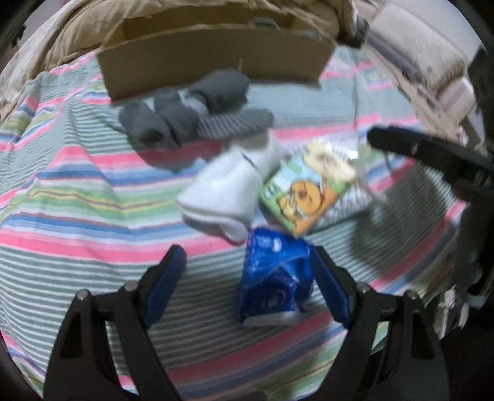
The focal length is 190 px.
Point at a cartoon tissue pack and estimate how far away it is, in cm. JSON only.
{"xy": [304, 188], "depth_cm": 12.6}
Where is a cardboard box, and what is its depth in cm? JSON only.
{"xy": [172, 47], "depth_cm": 11.8}
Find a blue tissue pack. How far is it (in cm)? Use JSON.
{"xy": [277, 283], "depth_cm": 12.1}
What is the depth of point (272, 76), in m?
0.186
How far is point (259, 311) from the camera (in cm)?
11.2
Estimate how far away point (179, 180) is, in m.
0.144
